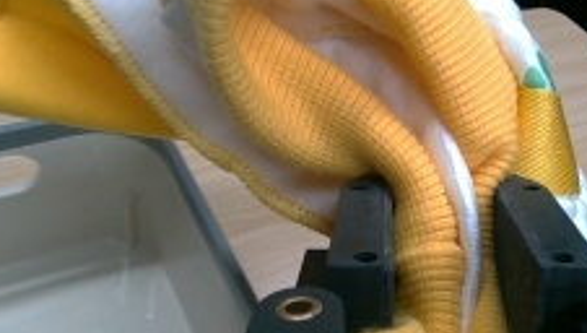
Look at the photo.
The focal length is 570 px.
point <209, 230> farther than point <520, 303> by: 6.5 in
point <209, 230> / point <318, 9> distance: 6.1 in
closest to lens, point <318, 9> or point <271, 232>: Point <318, 9>
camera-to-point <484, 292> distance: 3.6 in
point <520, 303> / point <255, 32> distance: 2.5 in
